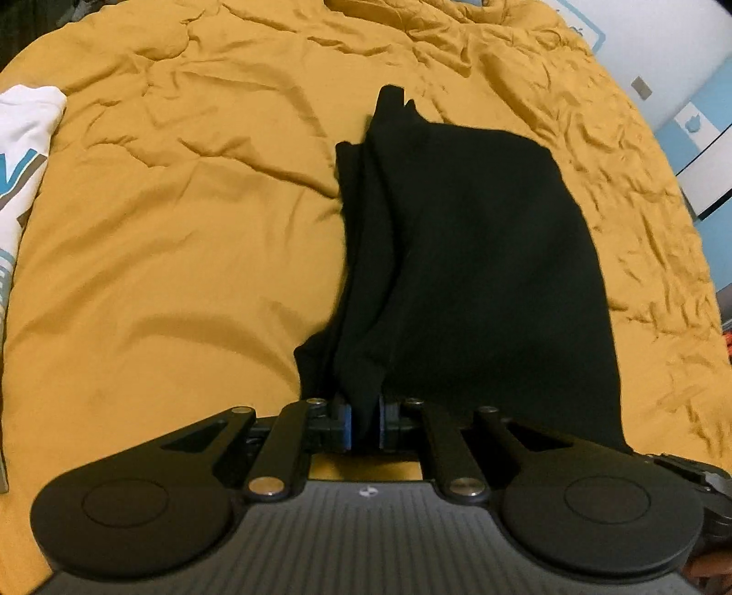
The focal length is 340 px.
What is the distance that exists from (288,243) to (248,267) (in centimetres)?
3.2

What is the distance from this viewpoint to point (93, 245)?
148 millimetres

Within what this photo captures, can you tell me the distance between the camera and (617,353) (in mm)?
310

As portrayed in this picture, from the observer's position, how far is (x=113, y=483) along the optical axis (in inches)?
1.90

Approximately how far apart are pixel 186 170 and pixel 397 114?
0.646 ft

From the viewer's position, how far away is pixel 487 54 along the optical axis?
540mm

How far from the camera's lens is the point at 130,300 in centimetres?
14.4

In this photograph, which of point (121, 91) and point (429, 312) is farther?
point (121, 91)

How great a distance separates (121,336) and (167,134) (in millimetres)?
173

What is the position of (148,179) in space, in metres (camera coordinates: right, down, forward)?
(-0.145, -0.083, 0.181)

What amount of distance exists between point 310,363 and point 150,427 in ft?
0.277

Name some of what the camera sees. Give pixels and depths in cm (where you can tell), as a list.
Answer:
- mustard-yellow duvet [182,256]: 16.7 cm
- blue-and-white cabinet [704,151]
- black garment [466,256]

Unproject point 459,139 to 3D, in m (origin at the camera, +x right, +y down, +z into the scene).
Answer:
(0.085, -0.154, 0.283)

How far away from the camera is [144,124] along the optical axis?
8.26 inches

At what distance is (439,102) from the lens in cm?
41.0

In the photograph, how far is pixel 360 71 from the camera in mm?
365

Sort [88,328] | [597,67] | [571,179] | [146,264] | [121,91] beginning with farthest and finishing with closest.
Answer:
1. [597,67]
2. [571,179]
3. [121,91]
4. [146,264]
5. [88,328]

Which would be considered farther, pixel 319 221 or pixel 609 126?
pixel 609 126
